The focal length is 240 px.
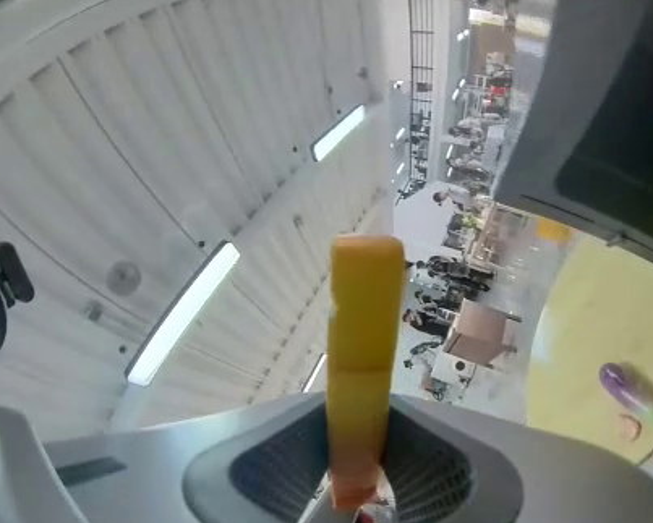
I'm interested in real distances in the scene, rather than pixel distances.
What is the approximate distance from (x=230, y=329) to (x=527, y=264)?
3.715 meters

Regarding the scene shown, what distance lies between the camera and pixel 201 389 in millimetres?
2292

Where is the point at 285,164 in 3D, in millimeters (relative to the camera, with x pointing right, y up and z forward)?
(-438, 1023, 2515)

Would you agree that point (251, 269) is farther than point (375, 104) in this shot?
No

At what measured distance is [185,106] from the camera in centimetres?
147.6

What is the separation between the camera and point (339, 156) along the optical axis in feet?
10.995

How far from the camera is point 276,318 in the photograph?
10.377 ft

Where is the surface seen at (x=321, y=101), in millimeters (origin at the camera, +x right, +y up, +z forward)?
(-97, 1874, 2613)

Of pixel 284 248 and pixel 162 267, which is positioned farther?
pixel 284 248

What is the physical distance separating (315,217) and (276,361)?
2122mm

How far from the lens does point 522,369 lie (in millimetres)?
1839

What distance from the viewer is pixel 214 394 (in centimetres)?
247.2

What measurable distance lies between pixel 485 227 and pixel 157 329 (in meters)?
3.613

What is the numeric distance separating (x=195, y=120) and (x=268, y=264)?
161.6 centimetres

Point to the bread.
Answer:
(368,340)

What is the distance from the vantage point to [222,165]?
1912 millimetres

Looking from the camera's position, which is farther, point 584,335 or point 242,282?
point 242,282

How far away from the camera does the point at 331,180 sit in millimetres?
3371
